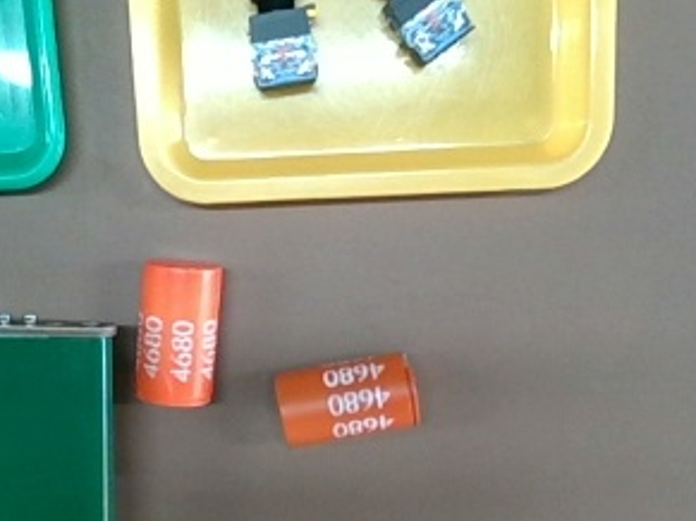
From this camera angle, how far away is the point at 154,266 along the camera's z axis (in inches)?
20.94

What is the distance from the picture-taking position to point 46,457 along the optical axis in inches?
19.42

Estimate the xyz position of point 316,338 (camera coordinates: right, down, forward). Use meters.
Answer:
(-0.019, 0.048, 0.565)

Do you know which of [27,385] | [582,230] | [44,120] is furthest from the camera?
[582,230]

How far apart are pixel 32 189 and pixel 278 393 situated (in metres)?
0.190

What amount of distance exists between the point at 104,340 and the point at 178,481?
123mm

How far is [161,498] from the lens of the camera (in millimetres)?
565

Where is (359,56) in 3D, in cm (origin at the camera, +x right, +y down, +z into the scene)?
(0.6, -11.6, 55.3)

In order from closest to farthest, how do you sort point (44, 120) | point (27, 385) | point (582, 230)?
point (27, 385), point (44, 120), point (582, 230)

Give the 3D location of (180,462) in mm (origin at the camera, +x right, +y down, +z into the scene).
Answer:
(-105, 126, 565)

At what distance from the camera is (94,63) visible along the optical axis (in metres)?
0.543

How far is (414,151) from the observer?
558 mm

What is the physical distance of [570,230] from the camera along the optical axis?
568mm

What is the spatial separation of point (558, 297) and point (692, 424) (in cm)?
11.8

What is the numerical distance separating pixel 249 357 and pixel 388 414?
93 mm

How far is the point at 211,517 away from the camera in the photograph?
1.865 ft

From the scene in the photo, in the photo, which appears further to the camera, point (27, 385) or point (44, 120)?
point (44, 120)

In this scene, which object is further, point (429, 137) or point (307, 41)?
point (429, 137)

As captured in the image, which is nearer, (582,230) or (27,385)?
(27,385)

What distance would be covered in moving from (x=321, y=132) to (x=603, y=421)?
24.7 centimetres

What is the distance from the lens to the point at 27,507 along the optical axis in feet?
1.619

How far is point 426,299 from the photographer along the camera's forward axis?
0.567 m

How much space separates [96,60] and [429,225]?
0.710 feet
